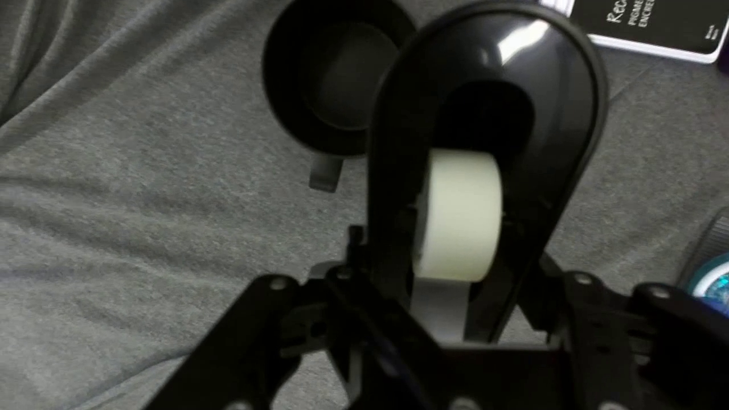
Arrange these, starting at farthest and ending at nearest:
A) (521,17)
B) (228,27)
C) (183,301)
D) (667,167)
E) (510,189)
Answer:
1. (183,301)
2. (667,167)
3. (228,27)
4. (510,189)
5. (521,17)

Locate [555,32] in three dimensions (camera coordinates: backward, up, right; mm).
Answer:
(-112, 47, 51)

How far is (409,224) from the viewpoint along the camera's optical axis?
150 millimetres

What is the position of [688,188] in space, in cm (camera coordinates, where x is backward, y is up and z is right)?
(-32.8, 1.4, 25.4)

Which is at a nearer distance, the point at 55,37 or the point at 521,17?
the point at 521,17

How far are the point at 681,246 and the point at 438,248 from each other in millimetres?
313

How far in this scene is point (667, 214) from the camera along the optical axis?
0.334 metres

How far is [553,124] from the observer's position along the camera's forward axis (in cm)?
12.6

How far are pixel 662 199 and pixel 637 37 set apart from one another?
13.0cm

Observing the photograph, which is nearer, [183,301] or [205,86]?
[205,86]

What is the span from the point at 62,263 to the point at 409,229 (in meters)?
0.338

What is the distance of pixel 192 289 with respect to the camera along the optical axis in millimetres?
357

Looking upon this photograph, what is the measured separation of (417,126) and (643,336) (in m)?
0.087

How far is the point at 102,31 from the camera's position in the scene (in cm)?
29.6

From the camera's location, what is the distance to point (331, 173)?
236 millimetres

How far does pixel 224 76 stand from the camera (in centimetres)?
30.5

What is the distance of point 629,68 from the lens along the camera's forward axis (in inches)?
11.73

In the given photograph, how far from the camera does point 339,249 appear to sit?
13.59 inches

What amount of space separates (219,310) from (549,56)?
331 mm

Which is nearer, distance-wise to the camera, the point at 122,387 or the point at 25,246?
the point at 25,246

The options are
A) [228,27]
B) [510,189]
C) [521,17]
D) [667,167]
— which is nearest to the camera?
[521,17]

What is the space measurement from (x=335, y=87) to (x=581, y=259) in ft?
0.797

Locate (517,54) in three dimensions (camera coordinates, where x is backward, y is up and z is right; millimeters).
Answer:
(-117, 43, 43)
